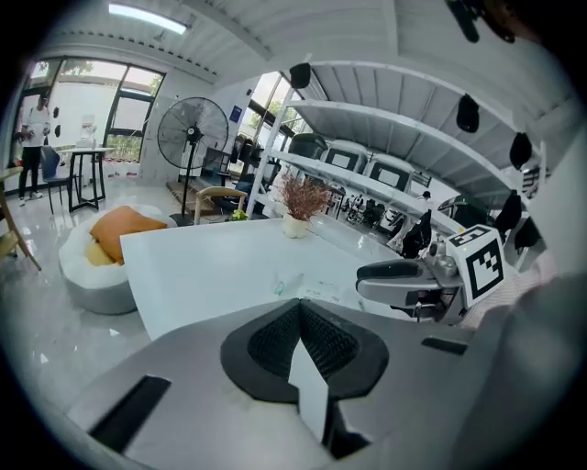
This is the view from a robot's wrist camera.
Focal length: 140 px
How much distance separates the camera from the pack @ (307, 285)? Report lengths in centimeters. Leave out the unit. 27.8
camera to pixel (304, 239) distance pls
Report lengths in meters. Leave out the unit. 0.584
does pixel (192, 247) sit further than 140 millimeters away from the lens yes
